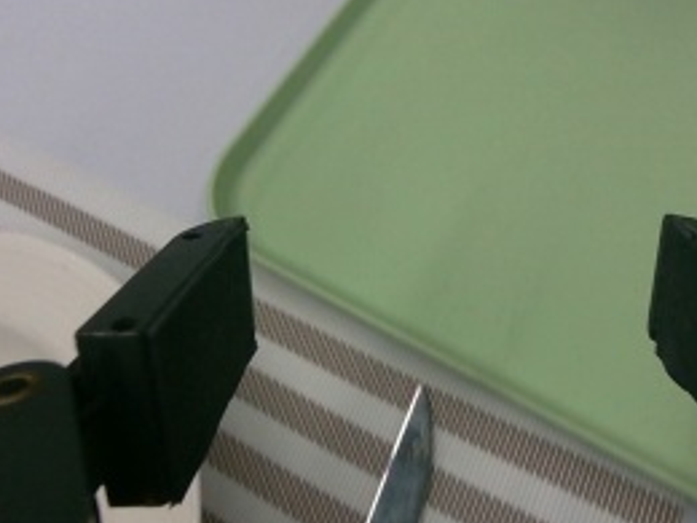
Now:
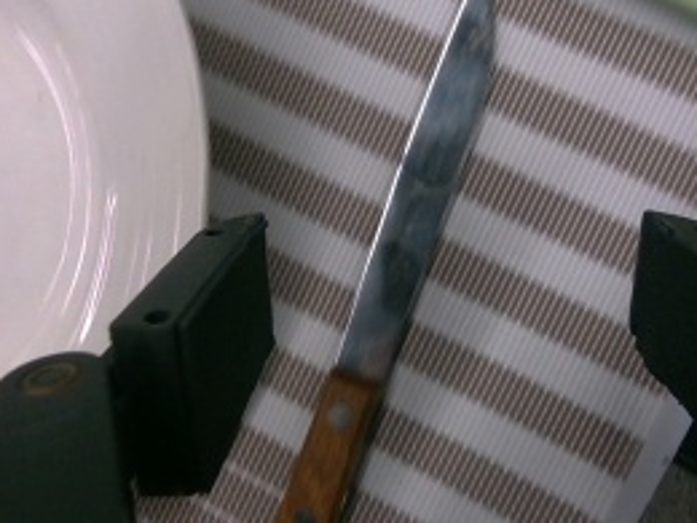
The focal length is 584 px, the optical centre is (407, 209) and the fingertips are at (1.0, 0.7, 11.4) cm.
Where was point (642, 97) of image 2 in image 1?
[549, 497]
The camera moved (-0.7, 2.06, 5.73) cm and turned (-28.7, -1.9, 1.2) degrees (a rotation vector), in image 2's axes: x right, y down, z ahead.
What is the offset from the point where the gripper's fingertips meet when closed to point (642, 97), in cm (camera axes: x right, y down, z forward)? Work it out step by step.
Same point in image 1: (549, 497)
Lens distortion: small
Without the rotation = (549, 497) rotated by (28.7, 1.9, -1.2) degrees = (557, 182)
Shift in x = 557 − 642 = -85 px
Pixels from centre = 557 − 407 = 150 px
Depth = (focal length × move right − pixels from centre × move ahead) / shift = (584 × (-0.7) − 150 × 5.73) / (-85) = (-408.8 − 859.5) / (-85) = -1268.3 / (-85) = 14.9 cm
Right of the camera = (x − centre x) × depth / focal length = (642 − 407) × 14.9 / 584 = 6.0 cm
Down from the camera = (y − centre y) × depth / focal length = (97 − 209) × 14.9 / 584 = -2.9 cm
Offset = (right, down, depth) − fingertips = (6.0, -2.9, 14.9) − (1.0, 0.7, 11.4) = (5.0, -3.6, 3.5) cm
Between the fingers? no
